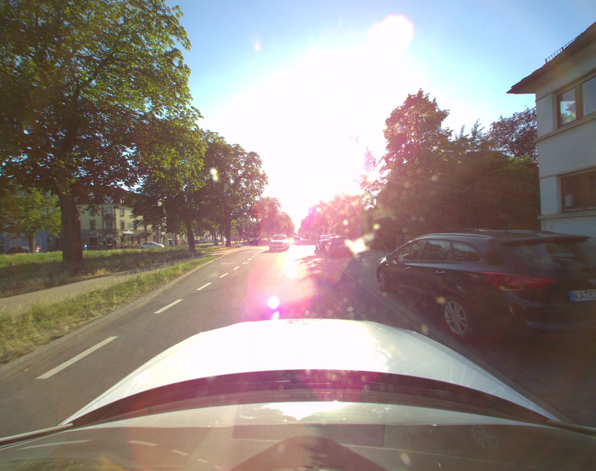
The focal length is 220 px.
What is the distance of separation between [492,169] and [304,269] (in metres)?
13.1

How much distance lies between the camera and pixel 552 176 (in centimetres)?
825

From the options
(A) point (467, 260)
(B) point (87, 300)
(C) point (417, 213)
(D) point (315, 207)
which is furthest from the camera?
(D) point (315, 207)

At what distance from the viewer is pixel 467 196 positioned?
45.5 ft

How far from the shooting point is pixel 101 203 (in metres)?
9.28

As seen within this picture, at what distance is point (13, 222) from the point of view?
2843cm

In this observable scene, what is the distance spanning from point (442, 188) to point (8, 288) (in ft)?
59.7

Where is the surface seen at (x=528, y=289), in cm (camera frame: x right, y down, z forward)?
(243, 58, 239)

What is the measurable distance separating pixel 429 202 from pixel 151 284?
49.6 ft

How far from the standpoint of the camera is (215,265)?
12.1m

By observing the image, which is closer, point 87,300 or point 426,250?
point 426,250

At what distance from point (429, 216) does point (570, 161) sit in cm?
709

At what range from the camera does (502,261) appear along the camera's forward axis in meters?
2.63

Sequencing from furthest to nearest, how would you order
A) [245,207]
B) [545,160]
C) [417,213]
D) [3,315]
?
[245,207] → [417,213] → [545,160] → [3,315]

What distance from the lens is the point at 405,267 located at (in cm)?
455

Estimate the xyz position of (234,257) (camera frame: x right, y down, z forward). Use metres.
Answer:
(-4.95, 1.71, 16.21)

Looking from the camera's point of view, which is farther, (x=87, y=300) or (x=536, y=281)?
(x=87, y=300)

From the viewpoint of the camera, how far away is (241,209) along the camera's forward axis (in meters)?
29.2

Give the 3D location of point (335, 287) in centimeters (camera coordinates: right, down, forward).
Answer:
(98, 154, 653)

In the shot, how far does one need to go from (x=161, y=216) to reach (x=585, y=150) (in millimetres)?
21985

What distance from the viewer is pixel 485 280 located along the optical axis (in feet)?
8.95

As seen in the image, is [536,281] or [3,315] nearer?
[536,281]

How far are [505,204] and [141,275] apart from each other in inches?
737
